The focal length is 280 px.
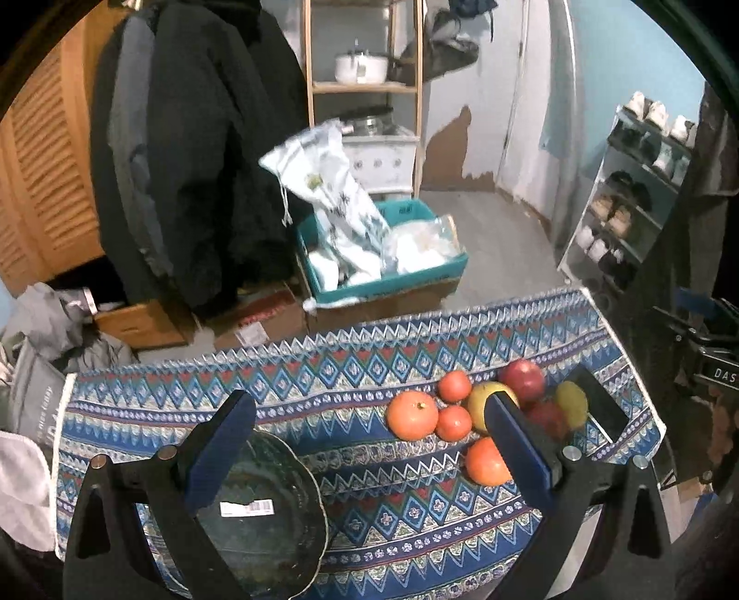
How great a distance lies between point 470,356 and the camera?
43.2 cm

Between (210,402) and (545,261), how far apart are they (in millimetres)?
1495

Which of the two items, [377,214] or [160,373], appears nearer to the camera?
[160,373]

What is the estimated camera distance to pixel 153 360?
0.784 meters

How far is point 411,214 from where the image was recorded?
0.770 m

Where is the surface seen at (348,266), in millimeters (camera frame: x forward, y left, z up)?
(621, 43, 100)

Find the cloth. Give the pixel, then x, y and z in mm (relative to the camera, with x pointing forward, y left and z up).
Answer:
[351, 369], at (392, 23, -81)

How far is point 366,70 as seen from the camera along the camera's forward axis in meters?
0.538

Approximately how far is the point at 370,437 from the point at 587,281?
1.293 meters

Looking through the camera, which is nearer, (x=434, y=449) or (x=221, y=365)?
(x=434, y=449)

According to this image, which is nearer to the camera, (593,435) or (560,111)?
(593,435)

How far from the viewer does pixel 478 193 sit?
66.63 inches

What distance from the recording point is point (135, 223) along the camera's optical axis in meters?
0.413

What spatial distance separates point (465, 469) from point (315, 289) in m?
0.423

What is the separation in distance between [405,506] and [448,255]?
51.5 centimetres

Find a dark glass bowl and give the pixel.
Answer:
(263, 517)

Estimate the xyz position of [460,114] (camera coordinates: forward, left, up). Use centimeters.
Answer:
(131.2, -54.5, 116.5)

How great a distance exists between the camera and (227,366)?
0.392 metres

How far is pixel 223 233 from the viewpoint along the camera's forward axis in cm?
56.1
